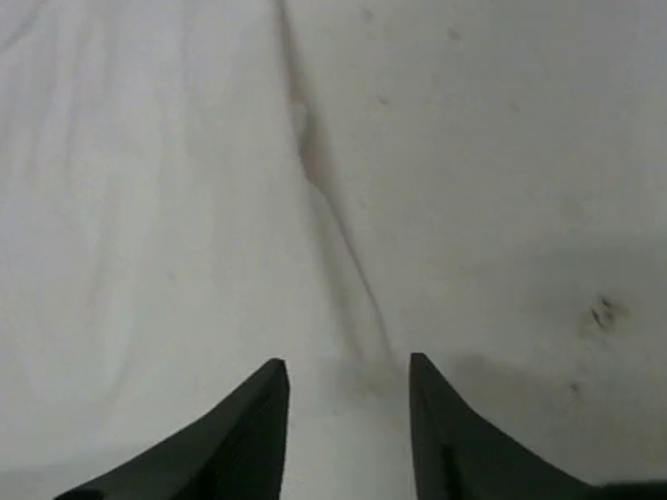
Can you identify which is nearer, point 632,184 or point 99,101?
point 632,184

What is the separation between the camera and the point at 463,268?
168mm

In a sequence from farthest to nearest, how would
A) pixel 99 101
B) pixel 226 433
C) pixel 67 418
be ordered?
pixel 67 418, pixel 99 101, pixel 226 433

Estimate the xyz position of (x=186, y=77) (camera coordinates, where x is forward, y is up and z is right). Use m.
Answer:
(0.230, 0.058, -0.050)

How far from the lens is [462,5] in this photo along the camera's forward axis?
0.536 feet

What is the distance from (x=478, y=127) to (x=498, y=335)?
5.2cm

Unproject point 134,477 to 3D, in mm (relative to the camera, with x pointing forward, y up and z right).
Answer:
(83, -29, -25)

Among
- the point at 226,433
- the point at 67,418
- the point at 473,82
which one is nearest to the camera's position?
the point at 226,433

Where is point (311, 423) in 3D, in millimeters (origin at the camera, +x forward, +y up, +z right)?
(205, -55, -7)

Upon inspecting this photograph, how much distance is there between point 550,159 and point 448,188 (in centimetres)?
2.8

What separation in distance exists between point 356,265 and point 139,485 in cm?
11.7

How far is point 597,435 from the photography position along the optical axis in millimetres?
149

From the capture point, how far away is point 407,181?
177mm

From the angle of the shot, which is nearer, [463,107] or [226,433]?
[226,433]

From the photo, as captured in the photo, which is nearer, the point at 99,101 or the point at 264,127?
the point at 264,127

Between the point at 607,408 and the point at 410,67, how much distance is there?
0.098m

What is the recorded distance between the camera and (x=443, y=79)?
0.168m

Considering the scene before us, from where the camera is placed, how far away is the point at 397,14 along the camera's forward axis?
17.6cm

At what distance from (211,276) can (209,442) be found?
0.137m

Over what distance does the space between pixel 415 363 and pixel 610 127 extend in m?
0.069

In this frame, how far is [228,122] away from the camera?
21.8 cm

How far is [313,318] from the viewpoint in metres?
0.201

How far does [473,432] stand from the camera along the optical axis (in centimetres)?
9.6
